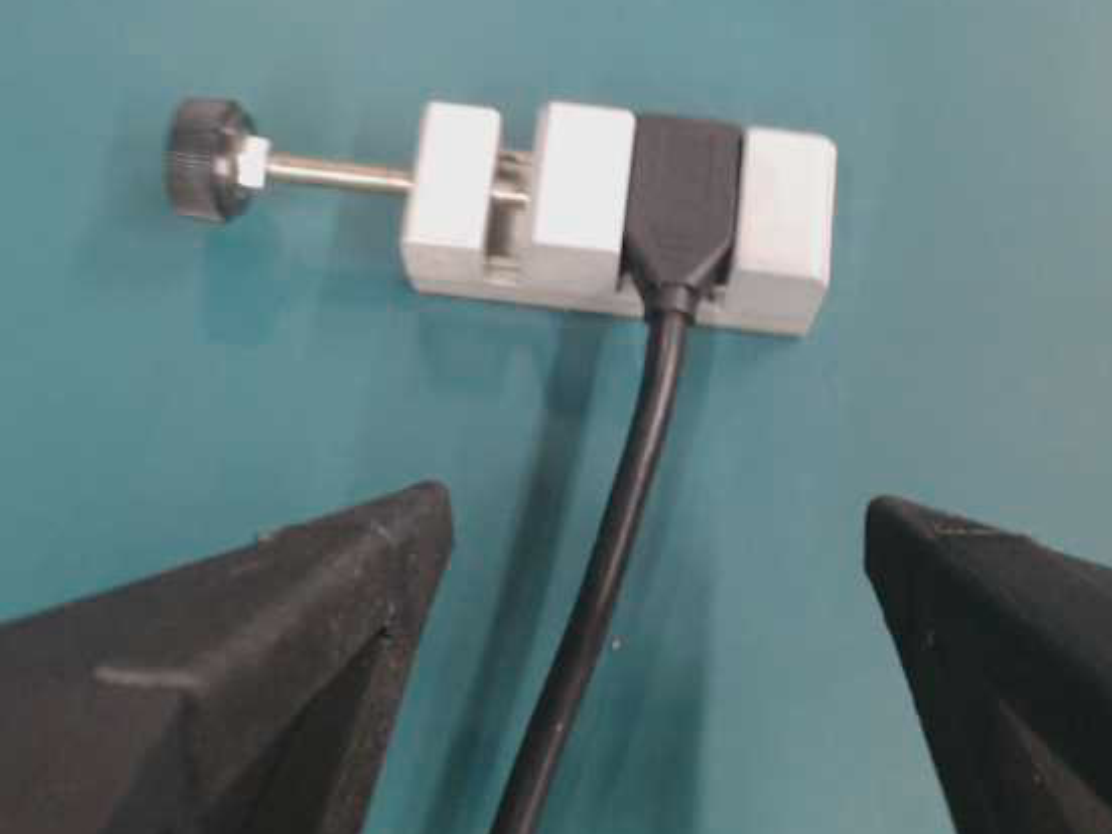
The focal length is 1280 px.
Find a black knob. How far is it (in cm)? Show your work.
Location: (208, 129)
Opposite edges: (208, 218), (211, 99)
Apparent size = √((211 - 208)² + (218 - 99)²) = 119 px
True size ≈ 1.8 cm
Distance from the camera = focal length × true size / apparent size = 1280 × 1.8 / 119 = 19.4 cm
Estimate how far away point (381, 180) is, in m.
0.20
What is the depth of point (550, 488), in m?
0.20
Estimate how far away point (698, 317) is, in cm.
21.1
